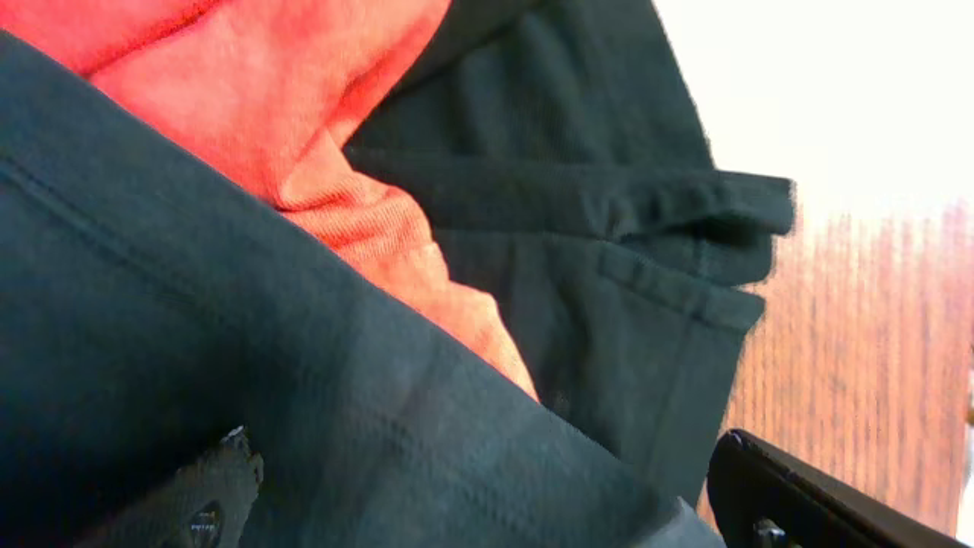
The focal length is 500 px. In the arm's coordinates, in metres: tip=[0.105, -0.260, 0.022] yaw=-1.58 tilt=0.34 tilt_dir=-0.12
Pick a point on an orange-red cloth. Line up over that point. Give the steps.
Orange-red cloth: pixel (306, 92)
Spot straight below the gripper: (481, 444)
Offset right in the image ~ -0.035 m
Offset up in the image ~ 0.070 m
Image right, in the arm's axes = (cos(yaw), sin(yaw)) = (cos(-1.58), sin(-1.58)) = (-0.009, -1.000)
Image up, in the arm's axes = (-sin(yaw), cos(yaw)) = (1.000, -0.009)
Move = offset right * image right + offset up * image up = -0.035 * (-0.009, -1.000) + 0.070 * (1.000, -0.009) = (0.070, 0.034) m
New position = tip + move = (0.105, -0.260) + (0.070, 0.034) = (0.175, -0.226) m
Length of the move = sqrt(0.070**2 + 0.034**2) = 0.078 m
Lined up before moving (within 0.02 m)? 0.078 >= 0.02, so no
